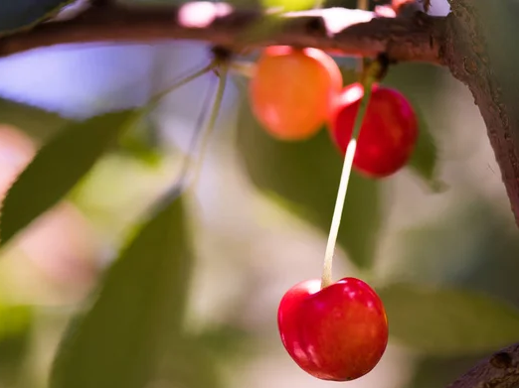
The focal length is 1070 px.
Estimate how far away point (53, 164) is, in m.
0.257
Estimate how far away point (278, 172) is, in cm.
30.8
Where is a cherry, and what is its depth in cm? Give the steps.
Pixel: (333, 327)
Opposite edges: (278, 307), (385, 347)
Size in the image = √((385 − 278)² + (347 − 307)²) = 114 px
Physical size ≈ 2.1 cm
Depth = focal length × physical size / size in the image = 1070 × 2.1 / 114 = 19.7 cm
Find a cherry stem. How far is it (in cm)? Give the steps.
Pixel: (344, 184)
Opposite edges: (322, 287), (368, 74)
Size in the image = √((368 − 322)² + (287 − 74)²) = 218 px
Physical size ≈ 4.1 cm
Depth = focal length × physical size / size in the image = 1070 × 4.1 / 218 = 20.1 cm
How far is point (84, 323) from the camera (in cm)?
26.1
